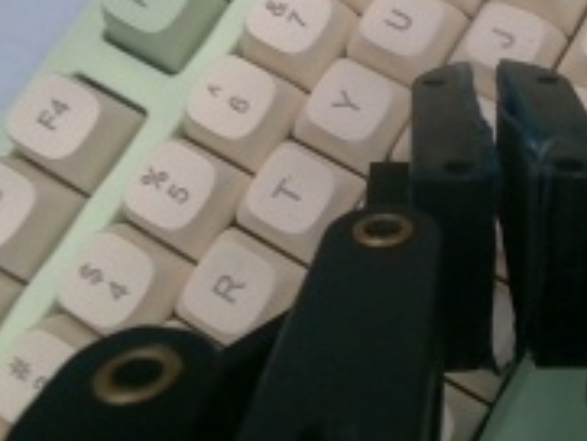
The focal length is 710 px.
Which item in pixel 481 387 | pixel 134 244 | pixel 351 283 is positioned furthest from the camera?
pixel 134 244

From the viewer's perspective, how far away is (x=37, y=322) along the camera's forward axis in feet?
0.43

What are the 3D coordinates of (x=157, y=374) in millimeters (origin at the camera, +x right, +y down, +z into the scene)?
(-11, 13, 67)

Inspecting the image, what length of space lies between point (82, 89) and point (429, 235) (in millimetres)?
86

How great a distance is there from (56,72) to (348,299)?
3.69 inches

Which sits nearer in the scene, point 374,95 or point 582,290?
point 582,290

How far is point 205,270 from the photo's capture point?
126 millimetres

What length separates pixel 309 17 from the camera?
0.13m

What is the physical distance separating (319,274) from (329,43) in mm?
71

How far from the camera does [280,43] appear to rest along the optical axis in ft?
0.43

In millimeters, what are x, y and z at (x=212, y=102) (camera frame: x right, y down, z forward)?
(-14, -22, 132)

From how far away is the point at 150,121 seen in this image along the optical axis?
5.61 inches

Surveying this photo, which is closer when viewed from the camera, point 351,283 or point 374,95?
point 351,283

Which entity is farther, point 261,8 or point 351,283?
point 261,8

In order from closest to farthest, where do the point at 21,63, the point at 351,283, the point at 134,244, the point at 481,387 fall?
1. the point at 351,283
2. the point at 481,387
3. the point at 134,244
4. the point at 21,63

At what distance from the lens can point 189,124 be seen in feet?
0.44

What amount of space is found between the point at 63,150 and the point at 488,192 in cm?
8.5

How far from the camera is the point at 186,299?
12.6 centimetres

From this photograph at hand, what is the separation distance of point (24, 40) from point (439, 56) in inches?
4.85

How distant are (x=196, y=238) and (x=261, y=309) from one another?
1.8 cm

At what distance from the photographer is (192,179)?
0.424ft

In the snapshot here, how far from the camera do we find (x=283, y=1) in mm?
134

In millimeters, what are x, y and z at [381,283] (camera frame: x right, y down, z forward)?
(9, 6, 70)
